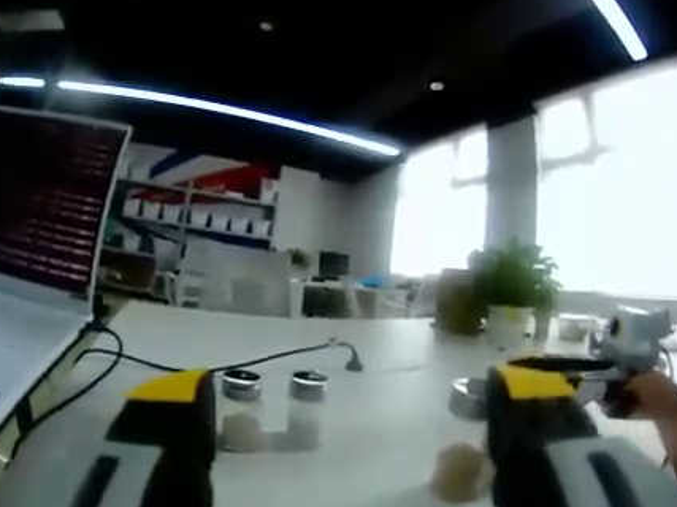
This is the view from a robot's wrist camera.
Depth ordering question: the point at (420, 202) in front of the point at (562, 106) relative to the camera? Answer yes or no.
no
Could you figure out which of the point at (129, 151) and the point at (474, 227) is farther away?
the point at (129, 151)
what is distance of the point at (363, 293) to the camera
3.18 m
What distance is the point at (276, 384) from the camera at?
0.55 m
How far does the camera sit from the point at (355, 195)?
5.73 m
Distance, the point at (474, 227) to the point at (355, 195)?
2.78 m
